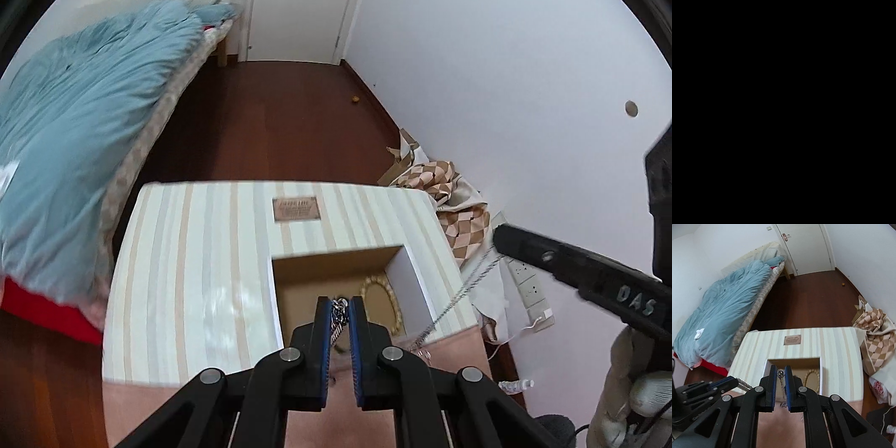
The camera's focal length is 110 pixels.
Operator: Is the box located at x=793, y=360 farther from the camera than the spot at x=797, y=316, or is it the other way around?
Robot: The farther one is the spot at x=797, y=316.
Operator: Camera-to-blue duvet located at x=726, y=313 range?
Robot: Its depth is about 23.3 inches.
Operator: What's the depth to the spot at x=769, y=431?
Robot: The spot at x=769, y=431 sits about 9.5 inches away.
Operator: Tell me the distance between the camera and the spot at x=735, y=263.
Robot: Roughly 71.7 inches from the viewpoint.
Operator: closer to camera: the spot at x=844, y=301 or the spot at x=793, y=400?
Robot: The spot at x=793, y=400 sits closer.
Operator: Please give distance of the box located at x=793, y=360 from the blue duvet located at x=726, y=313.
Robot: Somewhere around 20.5 inches.
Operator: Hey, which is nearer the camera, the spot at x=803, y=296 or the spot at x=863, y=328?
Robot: Pretty sure it's the spot at x=863, y=328.
